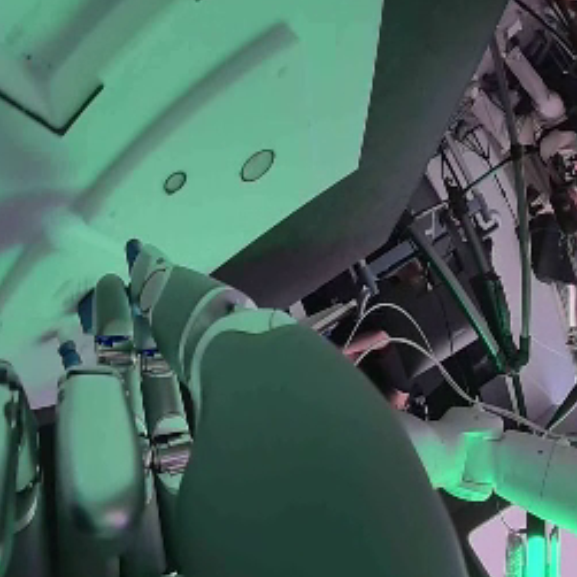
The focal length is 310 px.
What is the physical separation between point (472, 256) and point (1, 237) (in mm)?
859

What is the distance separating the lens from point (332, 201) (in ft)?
1.073

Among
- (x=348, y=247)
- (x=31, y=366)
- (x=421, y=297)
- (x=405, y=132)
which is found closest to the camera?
(x=31, y=366)

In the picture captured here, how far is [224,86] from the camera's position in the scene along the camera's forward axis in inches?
4.83

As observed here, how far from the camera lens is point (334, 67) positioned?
157mm

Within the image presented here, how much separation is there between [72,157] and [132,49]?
4.6 cm

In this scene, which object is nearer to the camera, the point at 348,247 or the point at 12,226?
the point at 12,226

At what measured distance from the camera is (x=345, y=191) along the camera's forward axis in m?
0.326

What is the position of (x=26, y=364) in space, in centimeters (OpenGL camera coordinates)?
(-20.0, -3.6, -17.7)

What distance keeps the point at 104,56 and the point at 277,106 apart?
9.7 cm

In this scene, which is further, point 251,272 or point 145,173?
point 251,272

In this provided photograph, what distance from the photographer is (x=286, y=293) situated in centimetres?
56.0

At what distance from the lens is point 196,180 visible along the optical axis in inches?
6.24

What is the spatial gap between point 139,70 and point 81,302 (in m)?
0.126

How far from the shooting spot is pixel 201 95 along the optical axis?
0.391ft

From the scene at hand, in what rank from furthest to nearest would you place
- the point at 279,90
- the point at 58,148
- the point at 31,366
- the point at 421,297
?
the point at 421,297, the point at 31,366, the point at 279,90, the point at 58,148

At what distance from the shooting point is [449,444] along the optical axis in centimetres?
37.2

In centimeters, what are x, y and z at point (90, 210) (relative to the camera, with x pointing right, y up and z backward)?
(-8.9, 3.4, -12.5)

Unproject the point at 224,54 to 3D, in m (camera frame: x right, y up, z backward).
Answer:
(-0.021, 0.075, -0.112)

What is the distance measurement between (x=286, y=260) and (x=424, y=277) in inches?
52.13

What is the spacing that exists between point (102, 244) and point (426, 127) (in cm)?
29.7

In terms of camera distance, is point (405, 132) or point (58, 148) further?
point (405, 132)

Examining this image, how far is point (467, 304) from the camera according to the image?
24.88 inches
